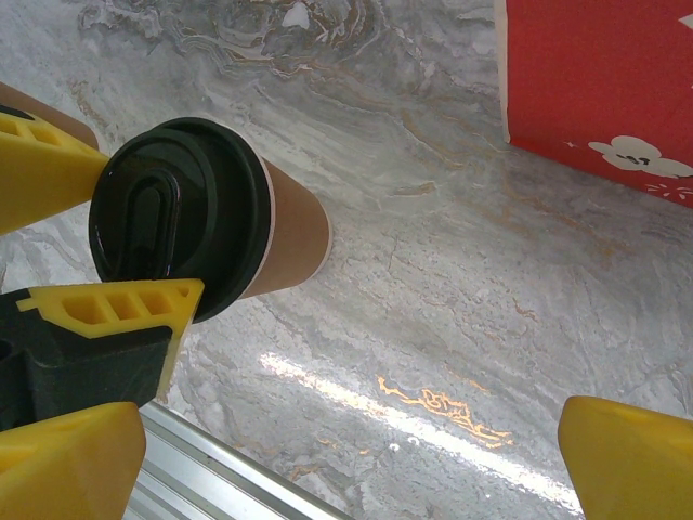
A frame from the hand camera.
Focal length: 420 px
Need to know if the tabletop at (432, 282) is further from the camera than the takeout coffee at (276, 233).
Yep
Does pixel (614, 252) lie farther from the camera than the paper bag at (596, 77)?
Yep
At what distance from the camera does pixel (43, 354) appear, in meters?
0.101
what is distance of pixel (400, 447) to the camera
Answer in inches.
9.5
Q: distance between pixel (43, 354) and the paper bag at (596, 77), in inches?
6.5
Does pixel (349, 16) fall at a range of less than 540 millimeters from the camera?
Yep
